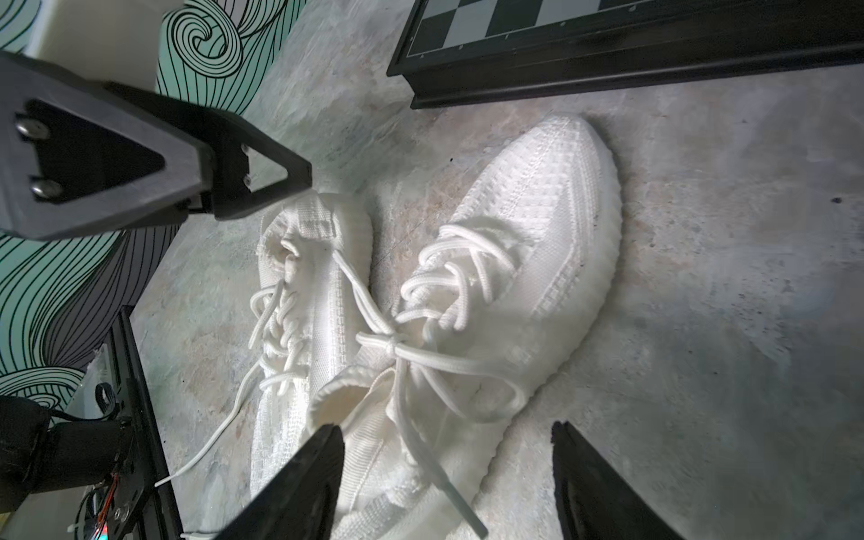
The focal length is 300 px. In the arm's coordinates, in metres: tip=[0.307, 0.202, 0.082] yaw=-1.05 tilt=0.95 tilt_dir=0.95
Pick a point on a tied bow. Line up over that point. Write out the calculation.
Tied bow: pixel (395, 346)
Going straight down, the gripper lands at: (496, 426)
Error right in the image: about -0.027 m
Error up in the image: about 0.029 m
Image right, in the arm's axes = (cos(yaw), sin(yaw)) = (cos(-1.05), sin(-1.05)) = (0.498, -0.867)
Image up, in the arm's axes = (-sin(yaw), cos(yaw)) = (0.867, 0.498)
Move = error right * image right + error up * image up = -0.027 * (0.498, -0.867) + 0.029 * (0.867, 0.498) = (0.012, 0.038) m
Goal = tip + move = (0.307, 0.202) + (0.012, 0.038) = (0.319, 0.240) m
Length of the move = sqrt(0.012^2 + 0.038^2) = 0.040 m
Lined up already (within 0.02 m)? 0.040 >= 0.02, so no
